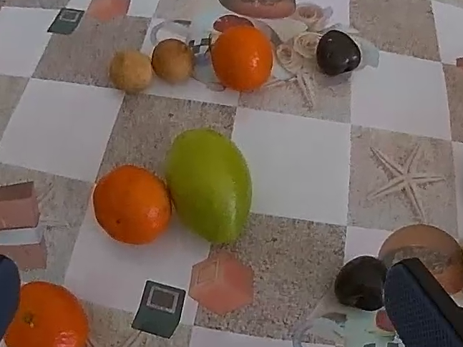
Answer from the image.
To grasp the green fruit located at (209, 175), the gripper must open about 3.7 cm.
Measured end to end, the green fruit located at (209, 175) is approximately 5.5 cm.
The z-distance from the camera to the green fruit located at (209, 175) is 19.4 cm.
